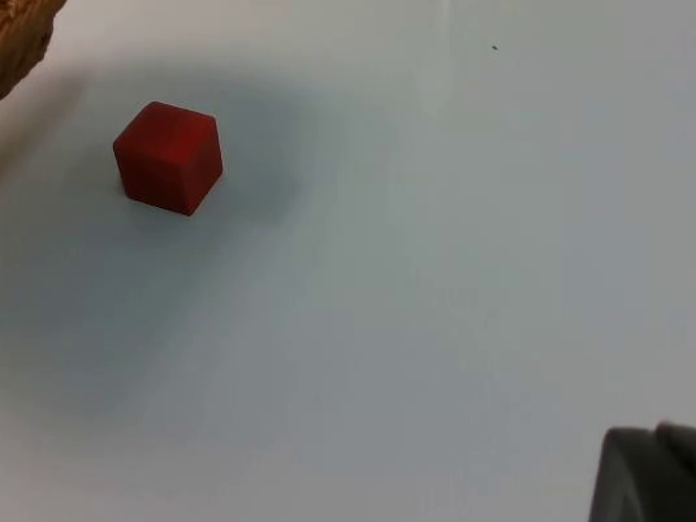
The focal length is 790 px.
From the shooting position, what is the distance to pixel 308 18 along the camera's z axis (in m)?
0.697

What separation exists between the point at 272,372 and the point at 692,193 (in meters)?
0.319

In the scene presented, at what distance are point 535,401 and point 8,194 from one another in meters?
0.369

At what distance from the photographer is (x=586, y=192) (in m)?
0.552

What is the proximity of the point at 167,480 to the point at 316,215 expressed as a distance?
0.206 m

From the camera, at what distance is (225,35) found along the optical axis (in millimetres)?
678

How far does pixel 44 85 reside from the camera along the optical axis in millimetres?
625

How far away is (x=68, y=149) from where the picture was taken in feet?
1.886

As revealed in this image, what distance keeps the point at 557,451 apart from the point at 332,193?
0.232 metres

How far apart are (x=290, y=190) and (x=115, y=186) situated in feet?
0.395

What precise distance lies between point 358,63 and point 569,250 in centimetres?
24.9

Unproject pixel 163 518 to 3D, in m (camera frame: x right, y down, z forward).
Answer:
(-0.090, 0.126, 0.389)

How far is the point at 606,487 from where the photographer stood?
115 millimetres

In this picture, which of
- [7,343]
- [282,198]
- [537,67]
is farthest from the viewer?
[537,67]

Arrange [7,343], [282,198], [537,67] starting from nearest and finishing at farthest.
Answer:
[7,343] < [282,198] < [537,67]

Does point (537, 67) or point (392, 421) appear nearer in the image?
point (392, 421)

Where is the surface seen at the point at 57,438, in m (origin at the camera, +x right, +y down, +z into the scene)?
(-0.152, 0.093, 0.418)

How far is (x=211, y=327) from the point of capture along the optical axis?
18.48 inches

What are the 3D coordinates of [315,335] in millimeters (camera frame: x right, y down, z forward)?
(-19, 44, 466)

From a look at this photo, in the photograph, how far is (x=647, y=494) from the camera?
96mm

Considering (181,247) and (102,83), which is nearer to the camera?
(181,247)

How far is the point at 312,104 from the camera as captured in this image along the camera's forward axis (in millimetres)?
616

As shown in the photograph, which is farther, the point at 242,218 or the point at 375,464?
the point at 242,218
